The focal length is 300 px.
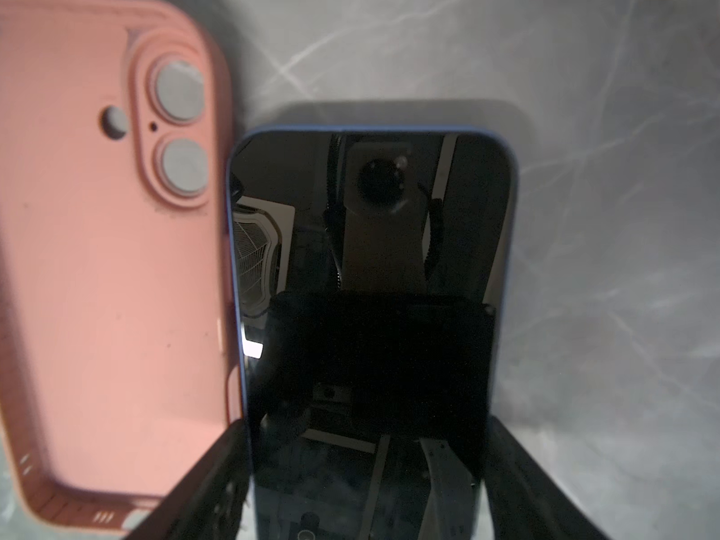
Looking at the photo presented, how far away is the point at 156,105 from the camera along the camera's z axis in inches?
3.07

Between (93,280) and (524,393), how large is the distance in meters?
0.140

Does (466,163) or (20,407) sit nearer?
(466,163)

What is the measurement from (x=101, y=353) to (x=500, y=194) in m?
0.128

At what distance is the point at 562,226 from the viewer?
8.6 cm

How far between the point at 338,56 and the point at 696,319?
0.129 metres

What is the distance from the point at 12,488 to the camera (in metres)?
0.108

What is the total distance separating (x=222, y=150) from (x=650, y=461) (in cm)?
17.0

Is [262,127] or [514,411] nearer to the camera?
[262,127]

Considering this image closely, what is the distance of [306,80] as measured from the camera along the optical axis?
0.250 feet

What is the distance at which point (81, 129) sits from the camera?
0.080m

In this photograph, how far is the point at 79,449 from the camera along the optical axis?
0.357 ft

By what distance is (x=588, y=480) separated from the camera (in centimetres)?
11.2

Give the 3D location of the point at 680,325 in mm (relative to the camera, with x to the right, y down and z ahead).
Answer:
(100, 16, 95)

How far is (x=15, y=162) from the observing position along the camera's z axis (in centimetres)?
8.2

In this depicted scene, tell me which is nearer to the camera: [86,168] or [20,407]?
[86,168]

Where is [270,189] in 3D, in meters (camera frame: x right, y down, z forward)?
(-0.023, -0.020, 0.078)

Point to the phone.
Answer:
(370,224)
